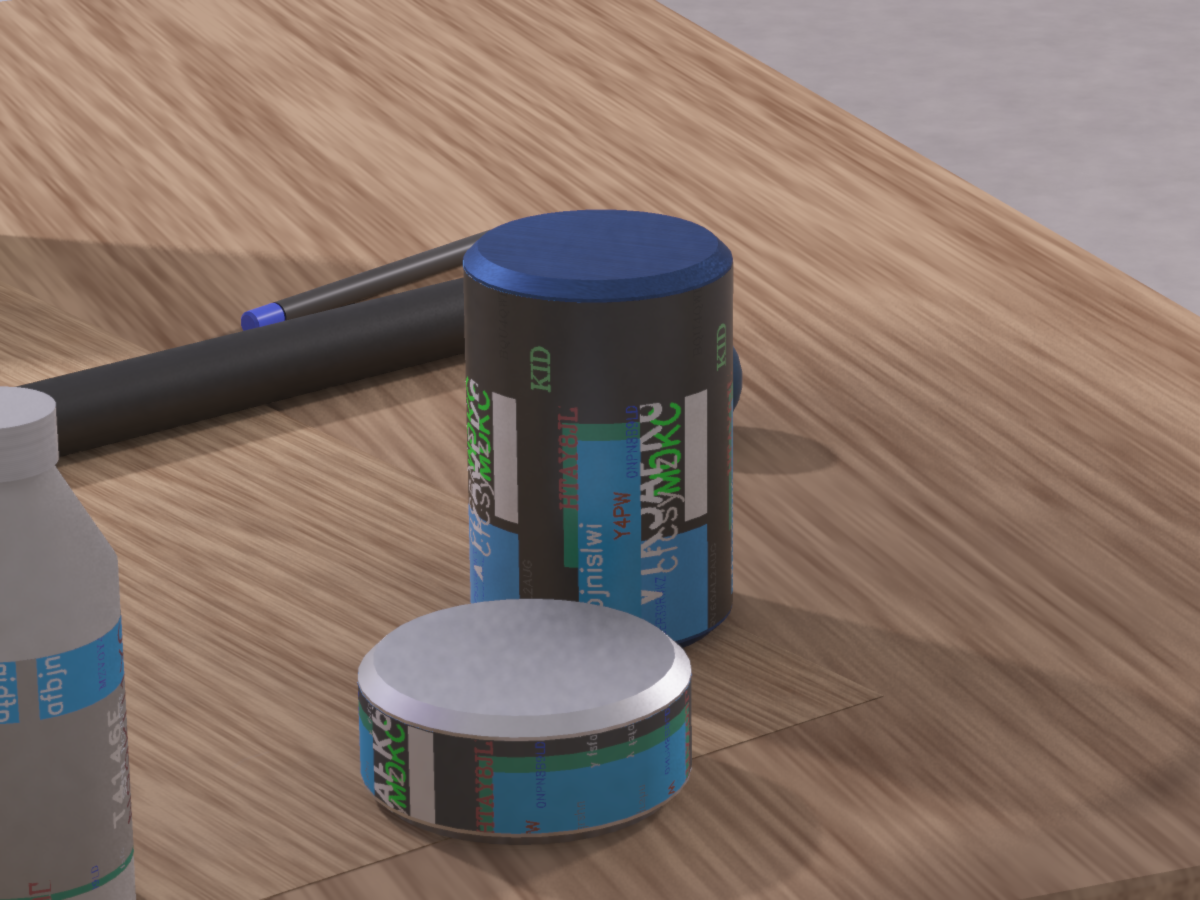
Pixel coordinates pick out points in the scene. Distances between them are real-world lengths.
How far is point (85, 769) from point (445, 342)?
1.404 ft

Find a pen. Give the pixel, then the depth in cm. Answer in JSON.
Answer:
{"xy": [362, 284], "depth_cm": 144.6}

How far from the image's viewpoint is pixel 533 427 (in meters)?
1.12

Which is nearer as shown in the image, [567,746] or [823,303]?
[567,746]

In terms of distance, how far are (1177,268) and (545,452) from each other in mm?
2882

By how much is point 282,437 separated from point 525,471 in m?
0.21

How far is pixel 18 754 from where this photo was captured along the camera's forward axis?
95.6 centimetres

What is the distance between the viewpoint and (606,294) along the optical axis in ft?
3.62

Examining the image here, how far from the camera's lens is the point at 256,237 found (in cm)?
152.4

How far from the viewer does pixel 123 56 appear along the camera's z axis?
1.78 metres

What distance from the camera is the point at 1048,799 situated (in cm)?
105.5

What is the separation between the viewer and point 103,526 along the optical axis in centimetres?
124.4

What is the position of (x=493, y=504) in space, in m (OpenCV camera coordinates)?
(-0.029, 0.015, 1.137)

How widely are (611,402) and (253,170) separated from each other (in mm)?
524

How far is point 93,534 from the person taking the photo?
0.96m

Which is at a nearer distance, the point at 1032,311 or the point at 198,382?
the point at 198,382

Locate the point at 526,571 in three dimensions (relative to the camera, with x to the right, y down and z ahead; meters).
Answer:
(-0.020, 0.033, 1.135)

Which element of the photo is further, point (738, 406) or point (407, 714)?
point (738, 406)
